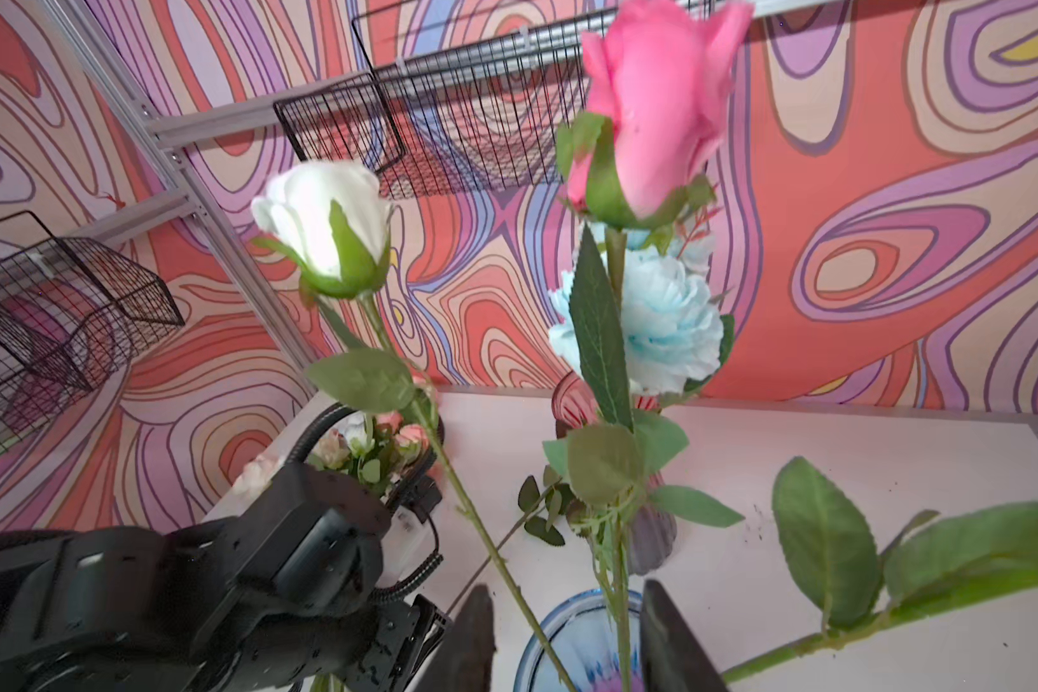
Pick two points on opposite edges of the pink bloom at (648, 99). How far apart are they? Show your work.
True size ≈ 4.0 cm
Edge pixels: (591, 85), (725, 118)
Size in the image = √((725 − 591)² + (118 − 85)²) = 138 px
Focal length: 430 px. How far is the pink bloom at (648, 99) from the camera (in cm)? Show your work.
Distance from the camera = focal length × true size / size in the image = 430 × 4.0 / 138 = 12.5 cm
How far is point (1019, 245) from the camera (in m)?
0.44
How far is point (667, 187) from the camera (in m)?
0.13
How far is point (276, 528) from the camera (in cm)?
22.2
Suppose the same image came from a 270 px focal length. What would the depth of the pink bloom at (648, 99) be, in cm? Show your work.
Distance from the camera = focal length × true size / size in the image = 270 × 4.0 / 138 = 7.8 cm
